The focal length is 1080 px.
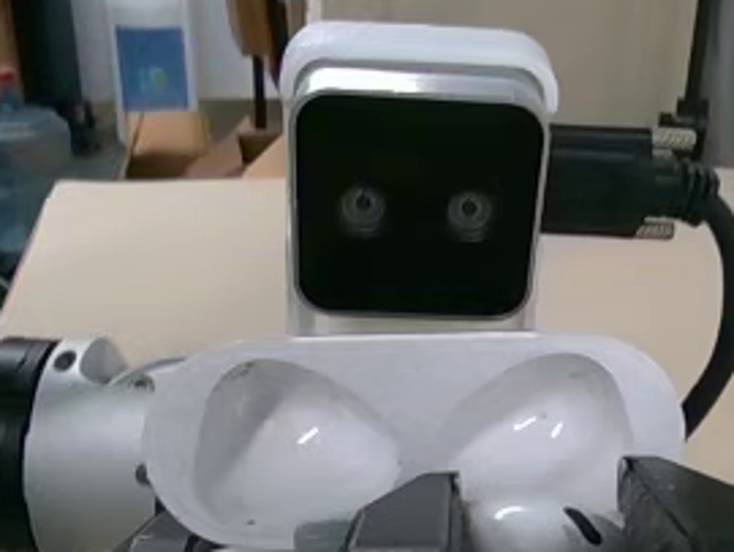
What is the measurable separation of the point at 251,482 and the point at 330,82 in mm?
82

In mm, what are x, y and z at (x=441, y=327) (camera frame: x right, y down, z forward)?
(13, 9, 186)

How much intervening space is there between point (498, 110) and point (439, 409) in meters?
0.076

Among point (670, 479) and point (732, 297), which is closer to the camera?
point (670, 479)

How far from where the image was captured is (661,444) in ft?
0.330

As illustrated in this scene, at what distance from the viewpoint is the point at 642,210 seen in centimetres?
18.8

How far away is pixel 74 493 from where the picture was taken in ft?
0.794

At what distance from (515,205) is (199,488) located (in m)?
0.089

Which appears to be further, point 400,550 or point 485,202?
point 485,202

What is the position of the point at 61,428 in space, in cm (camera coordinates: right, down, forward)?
(-6.8, 3.4, 24.5)

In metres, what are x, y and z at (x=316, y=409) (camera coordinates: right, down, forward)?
(-0.005, 0.014, 0.110)

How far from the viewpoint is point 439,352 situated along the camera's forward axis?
0.107 metres

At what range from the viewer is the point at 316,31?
18.4 cm

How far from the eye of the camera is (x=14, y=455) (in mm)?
244

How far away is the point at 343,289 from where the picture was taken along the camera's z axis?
0.183m

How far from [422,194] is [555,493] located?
0.275 ft

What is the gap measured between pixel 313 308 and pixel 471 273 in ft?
0.089

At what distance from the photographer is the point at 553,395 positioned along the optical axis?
106 millimetres

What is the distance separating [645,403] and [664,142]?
0.320 ft

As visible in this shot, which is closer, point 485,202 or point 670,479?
point 670,479

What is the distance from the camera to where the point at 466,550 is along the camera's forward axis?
0.313 feet
